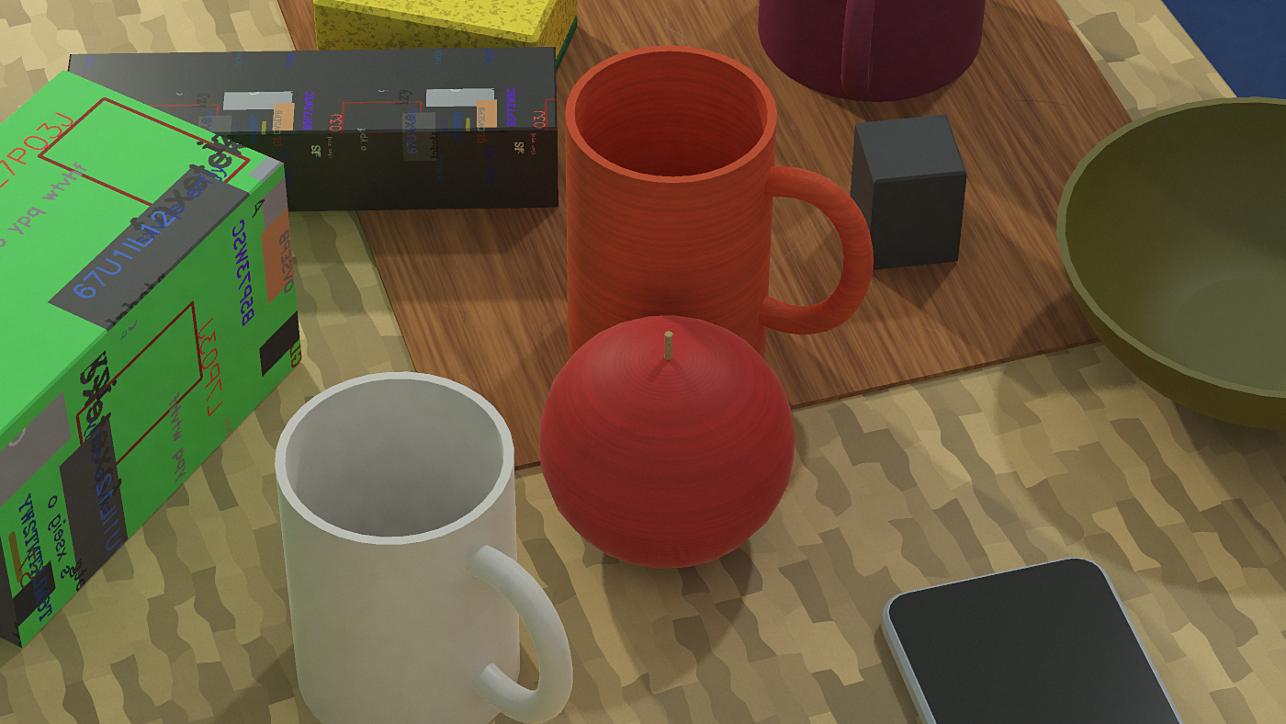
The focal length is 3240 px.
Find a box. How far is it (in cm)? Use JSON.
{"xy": [367, 119], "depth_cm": 115.2}
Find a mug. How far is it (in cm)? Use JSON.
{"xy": [688, 220], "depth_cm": 104.4}
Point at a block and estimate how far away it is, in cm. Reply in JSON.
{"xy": [909, 189], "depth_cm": 112.9}
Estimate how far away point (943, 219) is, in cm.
114.2
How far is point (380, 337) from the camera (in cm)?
113.2
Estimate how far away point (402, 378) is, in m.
0.983
